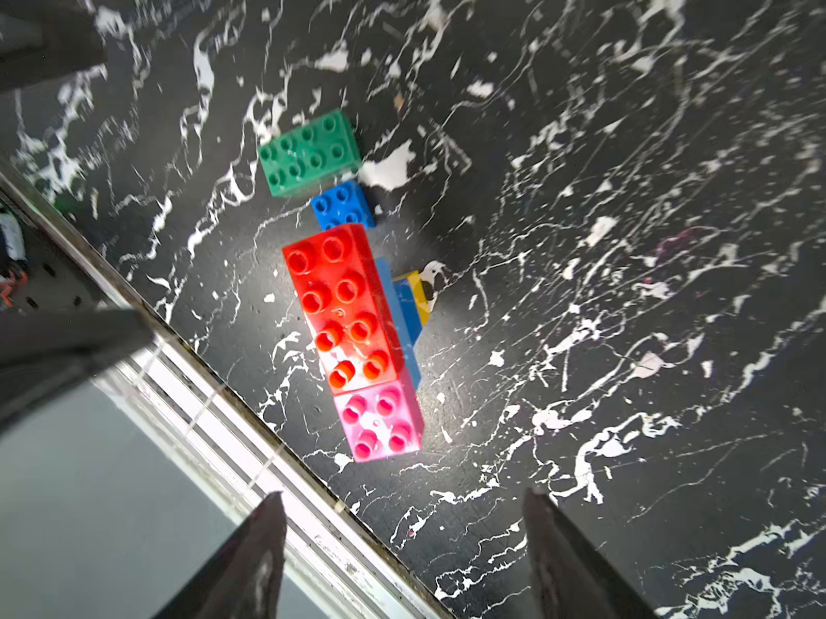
Does the green lego brick at column 313, row 153 fail to be nearer the lens than the pink brick at column 378, row 411?
1: no
2: yes
Answer:
2: yes
In a camera coordinate system whose z axis points into the scene, would the pink brick at column 378, row 411 sit at a higher z than the green lego brick at column 313, row 153?
1: no
2: yes
Answer:
1: no
